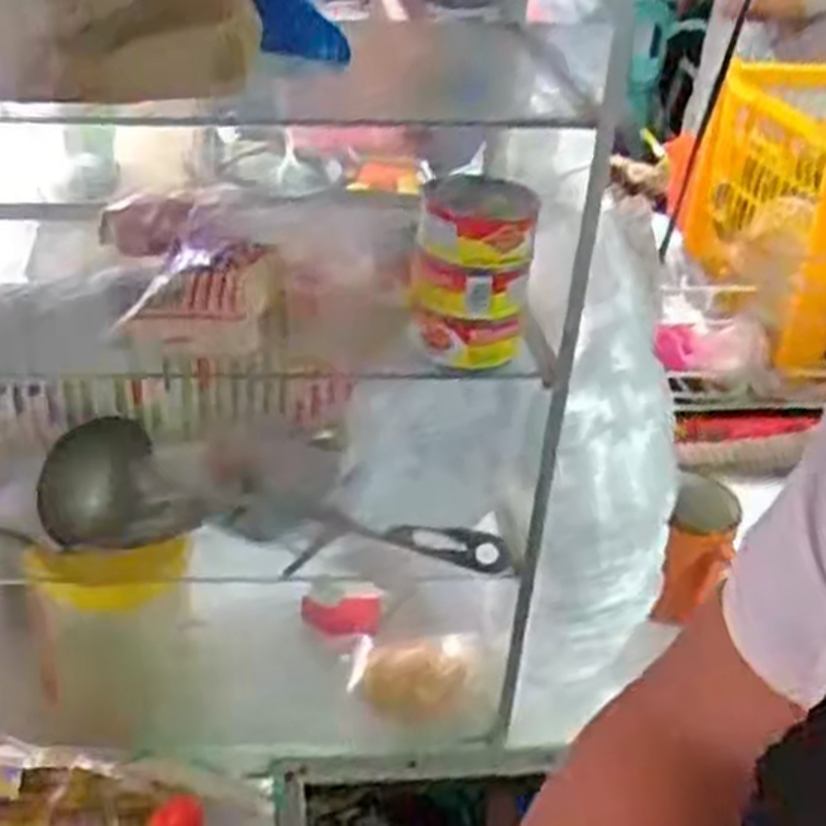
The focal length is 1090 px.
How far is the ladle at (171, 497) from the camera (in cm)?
70.9
